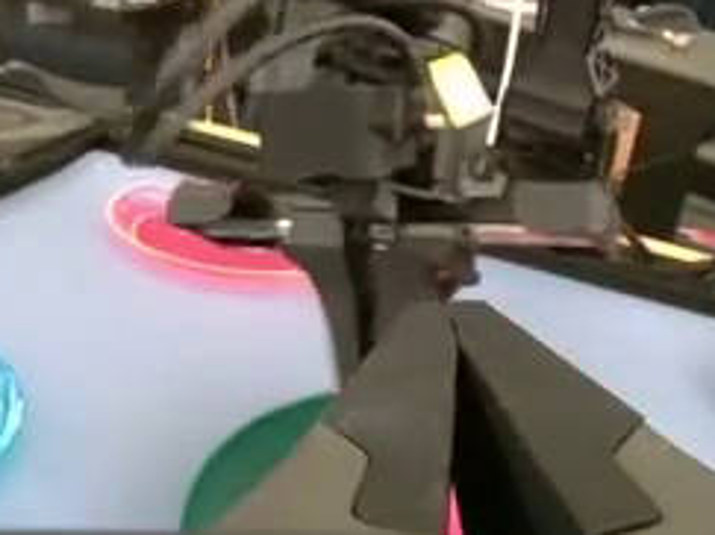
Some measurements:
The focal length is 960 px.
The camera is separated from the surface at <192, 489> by 365 mm.
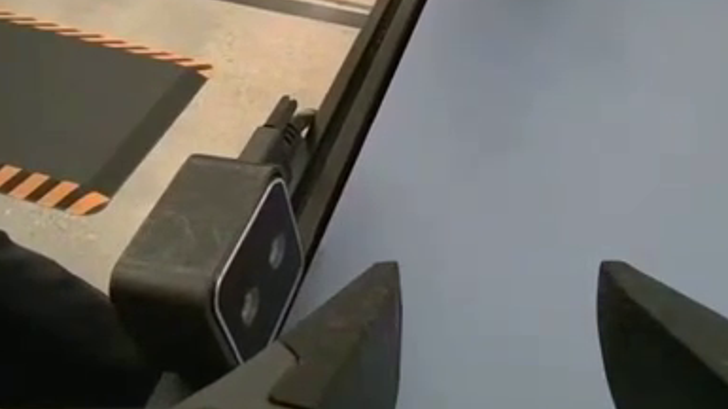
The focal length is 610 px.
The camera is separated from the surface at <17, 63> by 1032 mm.
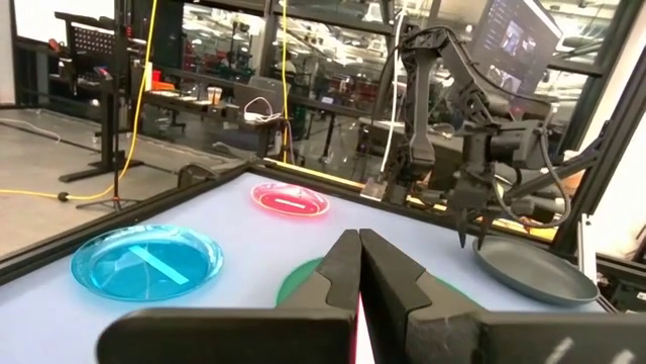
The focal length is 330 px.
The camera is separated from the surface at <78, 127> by 3399 mm.
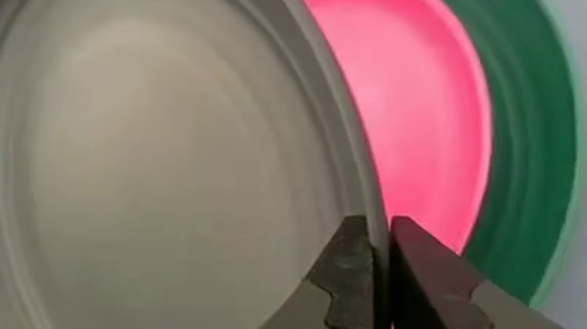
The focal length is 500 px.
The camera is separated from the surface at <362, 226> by 101 mm.
